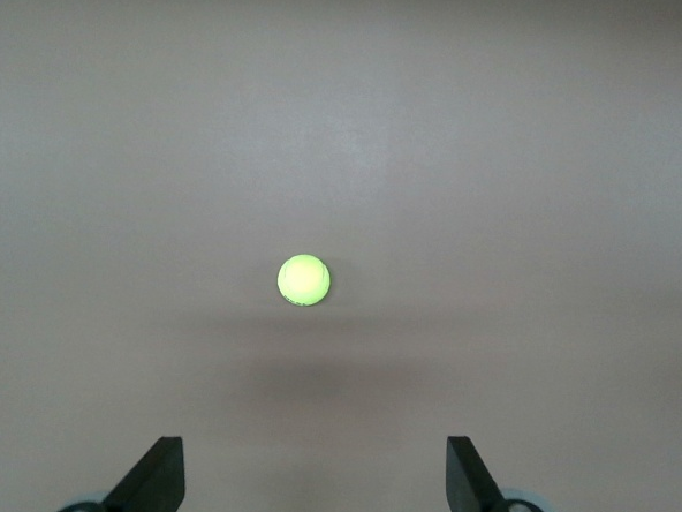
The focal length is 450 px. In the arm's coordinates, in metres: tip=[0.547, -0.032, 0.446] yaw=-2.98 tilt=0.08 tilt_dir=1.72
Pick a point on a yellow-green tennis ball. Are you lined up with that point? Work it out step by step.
Yellow-green tennis ball: pixel (303, 280)
Spot straight below the gripper: (337, 266)
Offset right in the picture ≈ -0.042 m
Offset up in the picture ≈ -0.010 m
Picture right, in the arm's axes = (cos(yaw), sin(yaw)) = (cos(-2.98), sin(-2.98)) = (-0.987, -0.161)
Picture up, in the arm's axes = (-sin(yaw), cos(yaw)) = (0.161, -0.987)
Move = offset right * picture right + offset up * picture up = -0.042 * (-0.987, -0.161) + (-0.010) * (0.161, -0.987) = (0.040, 0.017) m
New position = tip + move = (0.547, -0.032) + (0.040, 0.017) = (0.587, -0.015) m
Distance to move = sqrt(0.040^2 + 0.017^2) = 0.043 m
Lined up (within 0.02 m)? 0.043 >= 0.02, so no
